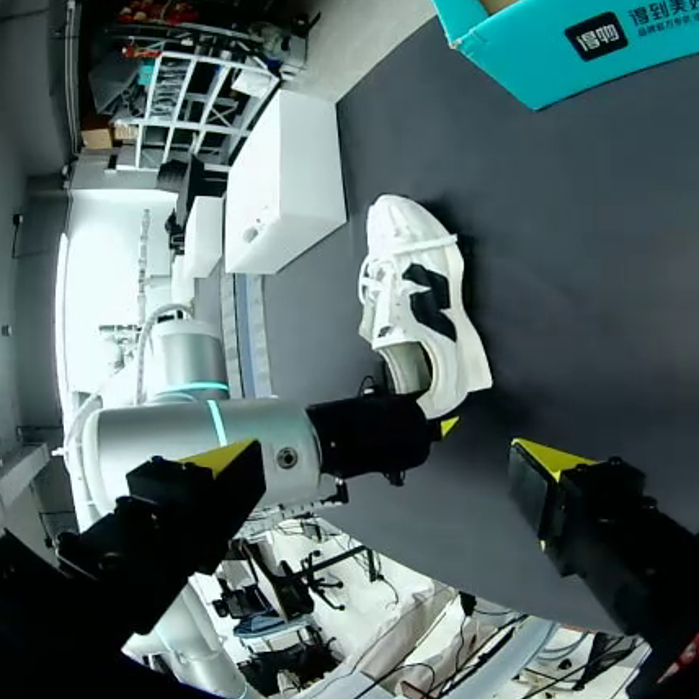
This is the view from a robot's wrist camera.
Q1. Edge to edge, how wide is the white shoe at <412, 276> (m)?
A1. Approx. 0.12 meters.

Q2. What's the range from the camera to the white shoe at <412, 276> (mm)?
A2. Approx. 394 millimeters.

